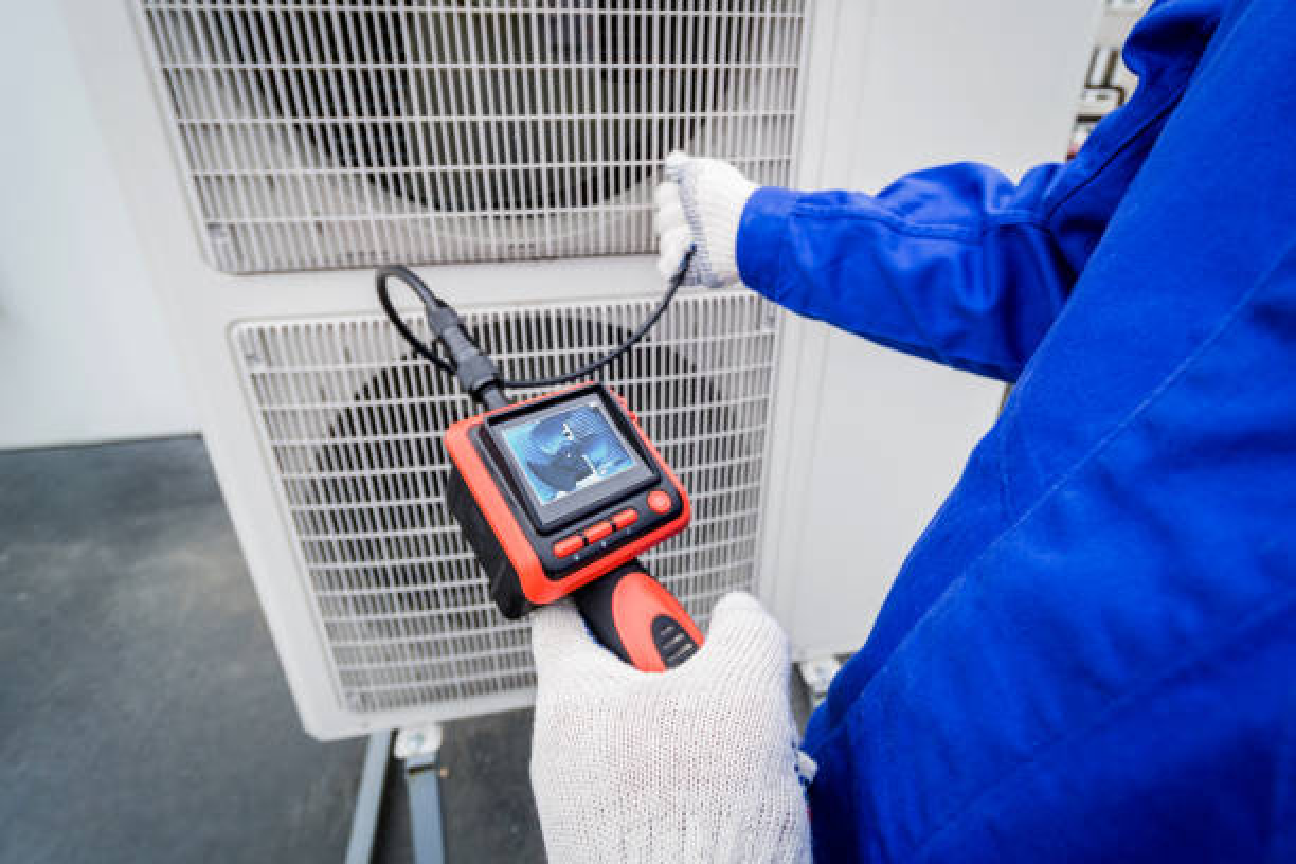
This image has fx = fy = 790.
What depth would a depth sensor at the camera report for the black flexible probe cable?
Options: 0.99m | 0.63m
Answer: 0.63m
What depth would a depth sensor at the camera report for the metal grille seen at x=399, y=475?
Options: 1.55m | 0.76m | 3.16m | 0.37m
Answer: 0.76m
What depth would a depth sensor at the camera report for the jacket cuff?
Options: 0.30m | 0.64m
Answer: 0.64m
What depth would a depth sensor at the camera report for the white knit glove seen at x=699, y=219?
Options: 0.65m | 0.37m | 1.12m | 0.22m
Answer: 0.65m
